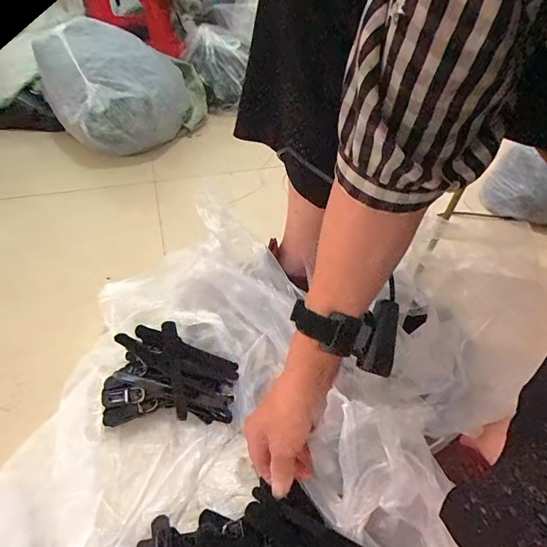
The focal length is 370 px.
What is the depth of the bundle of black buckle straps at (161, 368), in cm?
43.3
